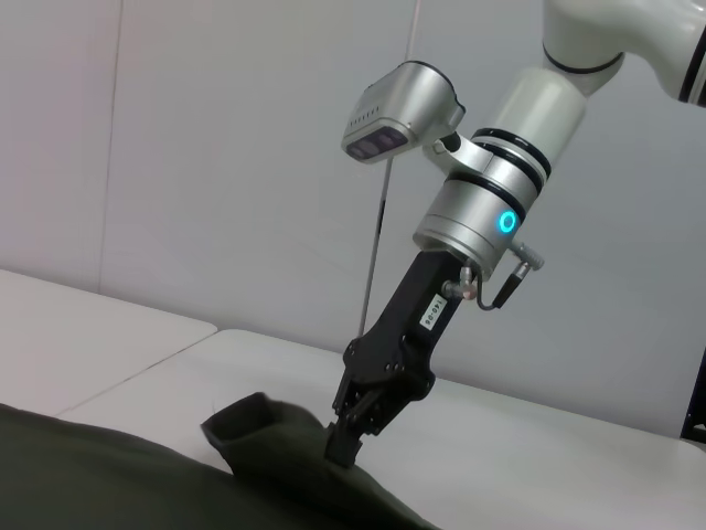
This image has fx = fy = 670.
point 665,211 depth estimate	74 cm
camera range to point 635,317	76 cm
viewer distance to point 131,209	90 cm
